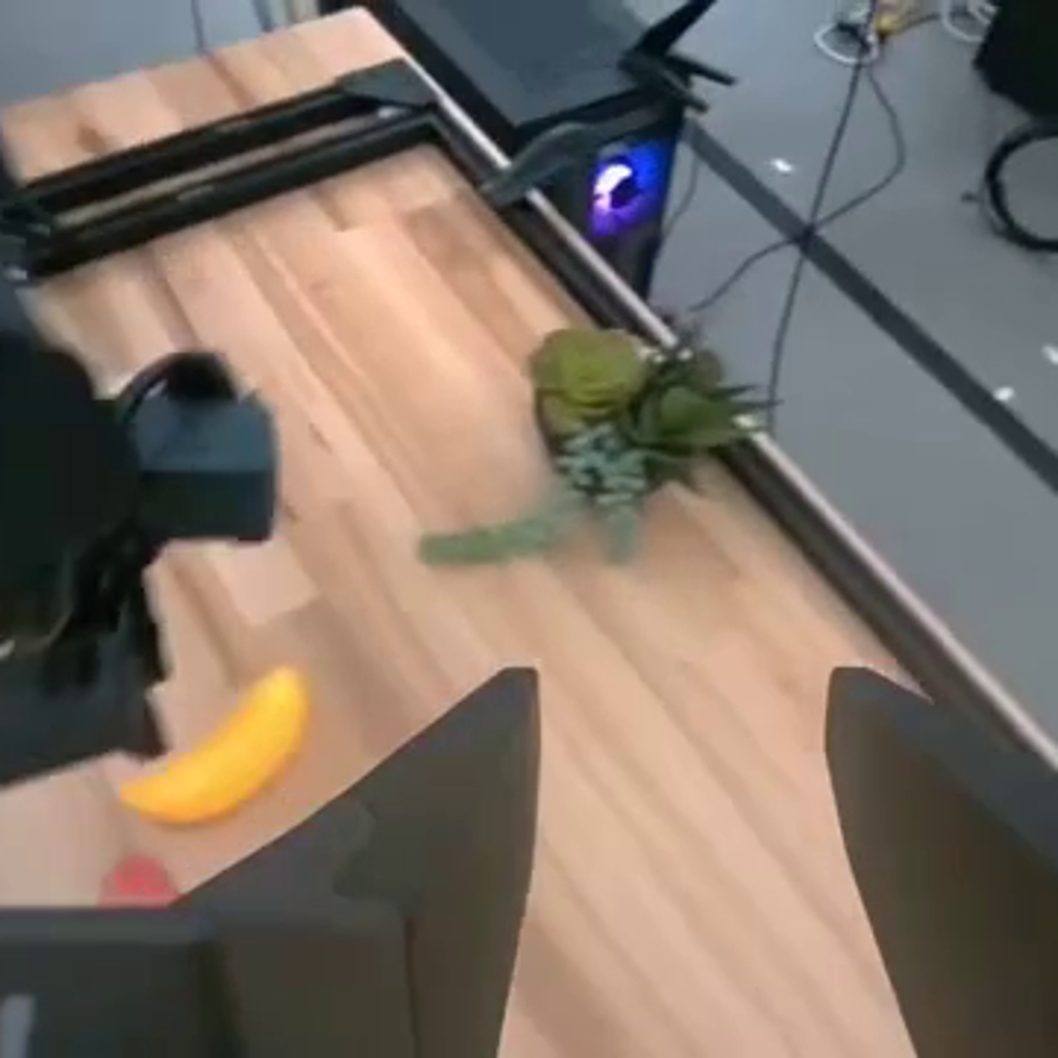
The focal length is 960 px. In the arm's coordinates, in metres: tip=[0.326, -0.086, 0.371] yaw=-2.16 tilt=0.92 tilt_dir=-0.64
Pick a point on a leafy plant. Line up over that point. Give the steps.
Leafy plant: at (621, 398)
Going straight down, the gripper lands at: (572, 1020)
Offset right in the image ≈ 0.018 m
Offset up in the image ≈ 0.301 m
Image right, in the arm's axes = (cos(yaw), sin(yaw)) = (cos(-2.16), sin(-2.16)) = (-0.556, -0.831)
Image up, in the arm's axes = (-sin(yaw), cos(yaw)) = (0.831, -0.556)
Move = offset right * image right + offset up * image up = 0.018 * (-0.556, -0.831) + 0.301 * (0.831, -0.556) = (0.240, -0.182) m
New position = tip + move = (0.326, -0.086) + (0.240, -0.182) = (0.566, -0.268) m
Length of the move = sqrt(0.240^2 + (-0.182)^2) = 0.301 m
Already lined up (within 0.02 m)? 0.301 >= 0.02, so no
